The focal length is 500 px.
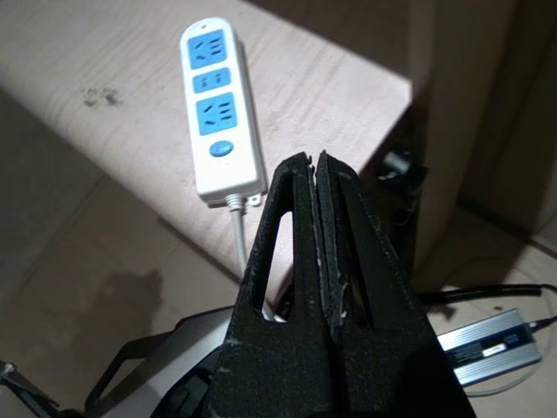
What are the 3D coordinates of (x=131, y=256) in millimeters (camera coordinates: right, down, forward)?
(-379, 122, 1287)

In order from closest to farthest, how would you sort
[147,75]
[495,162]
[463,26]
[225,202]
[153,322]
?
[463,26]
[225,202]
[147,75]
[495,162]
[153,322]

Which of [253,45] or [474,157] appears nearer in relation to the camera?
[253,45]

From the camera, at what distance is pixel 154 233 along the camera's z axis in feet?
4.225

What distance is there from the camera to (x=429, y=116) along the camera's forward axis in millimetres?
390

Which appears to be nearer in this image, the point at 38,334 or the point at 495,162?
the point at 495,162

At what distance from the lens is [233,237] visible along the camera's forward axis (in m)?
0.393

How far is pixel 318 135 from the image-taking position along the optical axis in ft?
1.343

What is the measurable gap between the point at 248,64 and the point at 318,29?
0.234 feet

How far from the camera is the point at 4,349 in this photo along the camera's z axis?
4.294ft

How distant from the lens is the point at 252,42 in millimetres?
461

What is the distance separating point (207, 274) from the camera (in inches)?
47.43

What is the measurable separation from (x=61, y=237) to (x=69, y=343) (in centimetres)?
29.2

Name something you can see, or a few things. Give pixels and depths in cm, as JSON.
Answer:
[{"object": "grey power adapter", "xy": [489, 345], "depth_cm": 96.8}]

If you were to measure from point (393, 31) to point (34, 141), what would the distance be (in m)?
1.393

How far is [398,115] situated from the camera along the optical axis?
1.308 feet

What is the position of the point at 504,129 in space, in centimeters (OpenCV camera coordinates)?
(33.5, -11.8, 74.2)

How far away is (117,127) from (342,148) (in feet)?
0.710
